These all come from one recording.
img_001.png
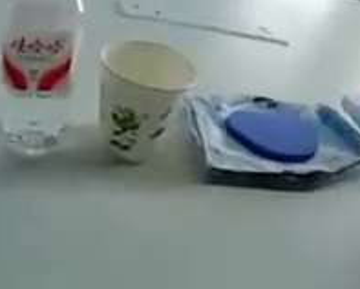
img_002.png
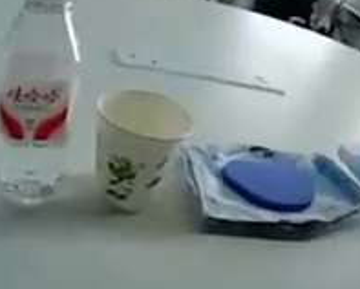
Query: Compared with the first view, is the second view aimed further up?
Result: Yes.
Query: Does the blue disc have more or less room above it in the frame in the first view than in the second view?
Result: Less.
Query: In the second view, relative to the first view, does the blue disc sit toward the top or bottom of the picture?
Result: Bottom.
